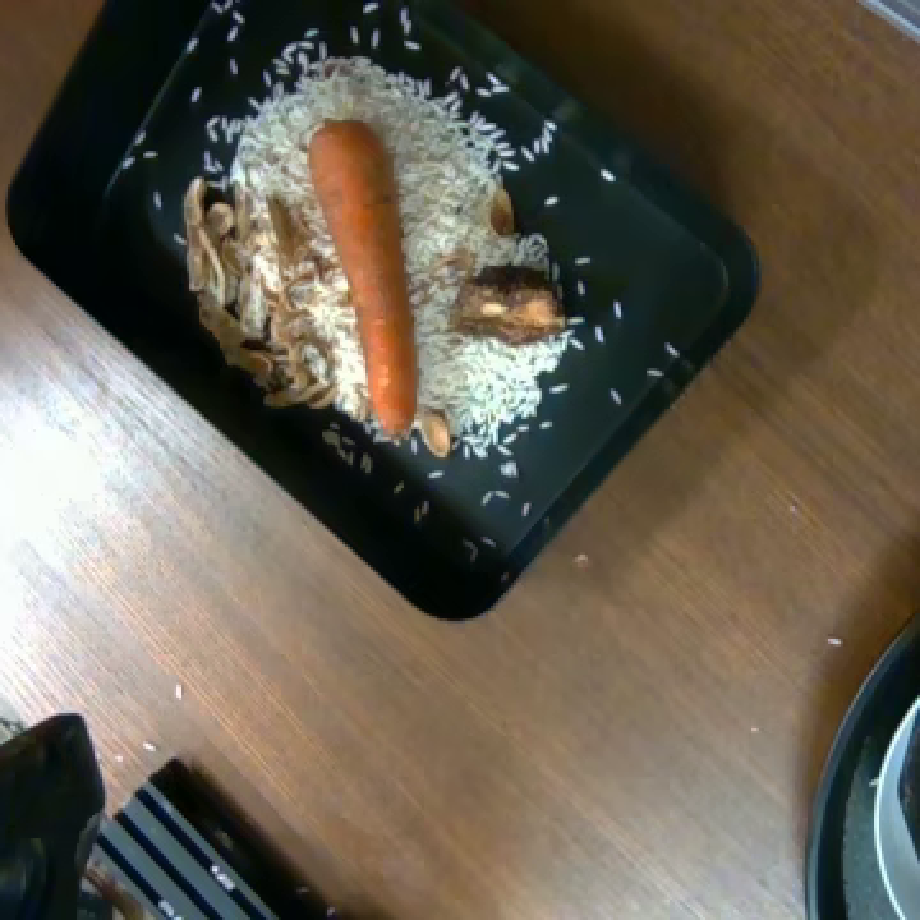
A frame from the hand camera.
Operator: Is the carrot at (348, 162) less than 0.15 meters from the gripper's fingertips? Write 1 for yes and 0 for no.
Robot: 0
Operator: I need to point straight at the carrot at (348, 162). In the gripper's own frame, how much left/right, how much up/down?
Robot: 6.2 centimeters to the left, 3.6 centimeters up
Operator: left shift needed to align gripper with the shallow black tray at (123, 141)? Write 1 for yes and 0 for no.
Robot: 1
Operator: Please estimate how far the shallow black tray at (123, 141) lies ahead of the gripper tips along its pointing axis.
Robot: 32.4 centimeters
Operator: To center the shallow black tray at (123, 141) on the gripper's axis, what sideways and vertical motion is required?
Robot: 17.3 centimeters to the left, 3.9 centimeters up
